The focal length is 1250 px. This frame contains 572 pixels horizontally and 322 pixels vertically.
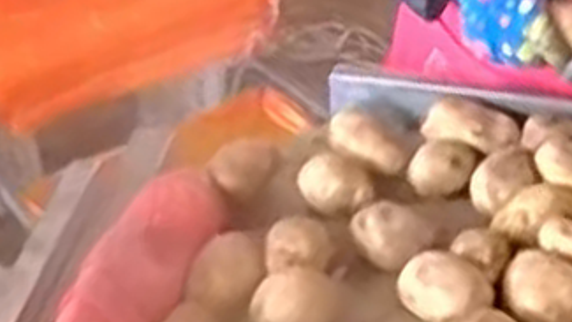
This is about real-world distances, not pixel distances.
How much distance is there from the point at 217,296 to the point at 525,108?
1.178 feet

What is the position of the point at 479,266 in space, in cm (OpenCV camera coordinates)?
(15.4, 8.5, 99.3)

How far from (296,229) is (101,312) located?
0.632ft

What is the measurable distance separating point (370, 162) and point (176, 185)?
0.586 feet

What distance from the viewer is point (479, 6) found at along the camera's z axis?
1.096 metres

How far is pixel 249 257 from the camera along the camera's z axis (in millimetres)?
1028

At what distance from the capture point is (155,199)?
1.089 metres

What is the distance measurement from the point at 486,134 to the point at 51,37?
3.177 feet

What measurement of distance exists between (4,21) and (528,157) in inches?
41.23

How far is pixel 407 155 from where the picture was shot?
1168 mm

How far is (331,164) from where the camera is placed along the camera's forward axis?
44.18 inches

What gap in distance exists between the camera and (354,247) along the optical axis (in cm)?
108.7

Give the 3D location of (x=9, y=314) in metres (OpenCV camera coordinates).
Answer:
(-0.208, 0.116, 0.982)

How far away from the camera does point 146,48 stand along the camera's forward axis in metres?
2.041

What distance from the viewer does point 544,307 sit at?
0.970m

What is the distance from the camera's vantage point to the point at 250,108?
4.584ft

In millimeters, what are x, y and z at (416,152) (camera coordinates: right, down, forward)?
(119, -8, 1144)
